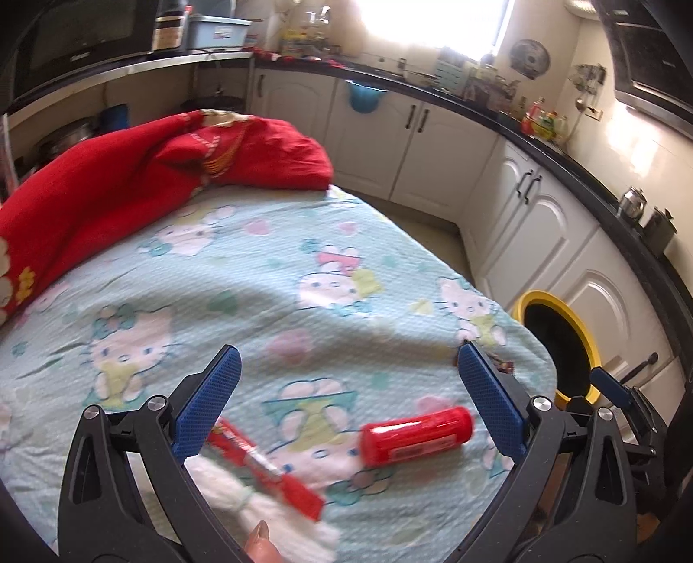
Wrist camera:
**What distance is the red can at (416, 435) from the camera at, in centimeters? Tell me briefly.**
Roughly 16.4 centimeters from the viewpoint.

**What distance is the Hello Kitty sheet at (303, 260) from the camera at, in centimeters? Tell me briefly.**
Roughly 29.2 centimeters from the viewpoint.

**What distance is the surface at (541, 385) from the camera at, in centimeters? Tell me briefly.**
Roughly 24.5 centimeters from the viewpoint.

**What distance is the red wrapper at (268, 470) from the camera at, in centimeters? Tell me briefly.**
Roughly 13.2 centimeters from the viewpoint.

